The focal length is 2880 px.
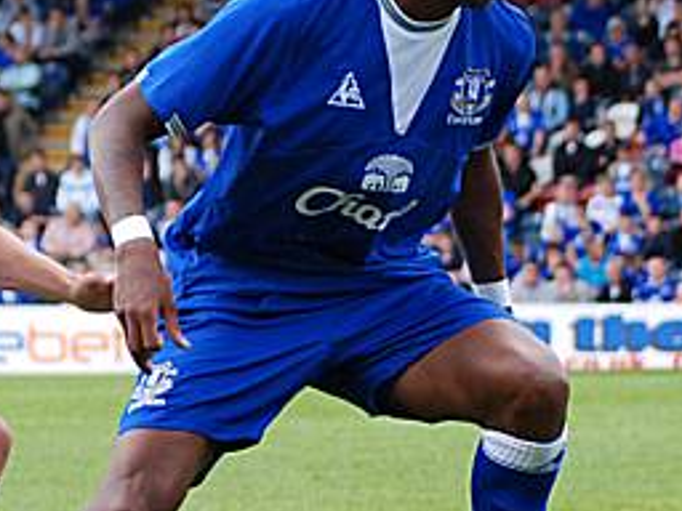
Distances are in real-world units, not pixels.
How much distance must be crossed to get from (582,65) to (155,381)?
84.6 feet

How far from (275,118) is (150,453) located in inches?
32.4

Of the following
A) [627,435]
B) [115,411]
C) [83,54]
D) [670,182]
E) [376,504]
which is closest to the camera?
[376,504]

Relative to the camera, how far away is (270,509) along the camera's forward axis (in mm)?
13967

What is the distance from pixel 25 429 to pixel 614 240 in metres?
10.4

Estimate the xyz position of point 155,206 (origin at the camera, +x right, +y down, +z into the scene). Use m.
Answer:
(-1.96, -0.52, 30.39)

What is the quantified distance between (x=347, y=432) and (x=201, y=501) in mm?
5265

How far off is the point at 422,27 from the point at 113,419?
14.5 metres

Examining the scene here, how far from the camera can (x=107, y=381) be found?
1047 inches

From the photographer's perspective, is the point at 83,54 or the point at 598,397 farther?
the point at 83,54

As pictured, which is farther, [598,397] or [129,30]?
[129,30]

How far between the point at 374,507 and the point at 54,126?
875 inches

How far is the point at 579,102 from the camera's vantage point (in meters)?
31.5

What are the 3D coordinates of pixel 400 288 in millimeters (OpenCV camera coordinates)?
(146, 82, 7047)

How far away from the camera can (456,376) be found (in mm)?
6879

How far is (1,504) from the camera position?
565 inches

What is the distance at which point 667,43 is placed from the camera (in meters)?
31.9

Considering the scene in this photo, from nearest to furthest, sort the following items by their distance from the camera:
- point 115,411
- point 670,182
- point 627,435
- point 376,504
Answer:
point 376,504, point 627,435, point 115,411, point 670,182

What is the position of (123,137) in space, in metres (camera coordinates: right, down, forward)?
(-0.48, -0.26, 6.39)

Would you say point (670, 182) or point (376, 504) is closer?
point (376, 504)

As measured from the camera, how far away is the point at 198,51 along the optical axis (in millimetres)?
6508

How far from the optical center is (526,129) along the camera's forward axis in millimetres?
31638

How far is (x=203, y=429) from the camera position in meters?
6.62
